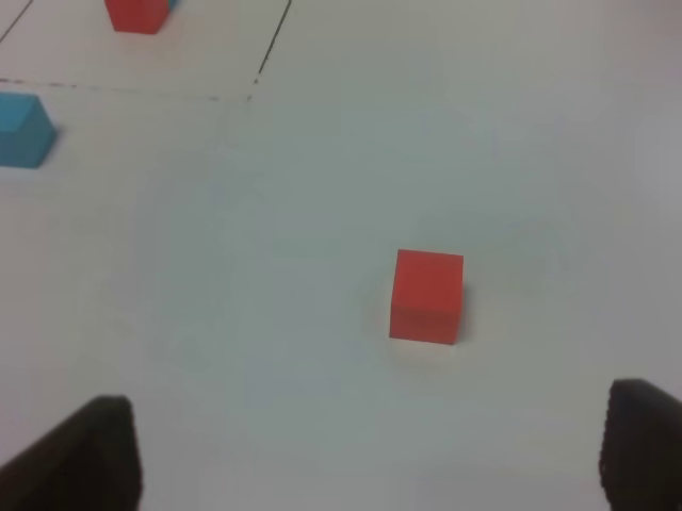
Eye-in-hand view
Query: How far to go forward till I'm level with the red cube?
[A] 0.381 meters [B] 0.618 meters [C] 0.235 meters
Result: [C]
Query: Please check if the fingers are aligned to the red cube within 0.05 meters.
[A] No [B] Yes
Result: [A]
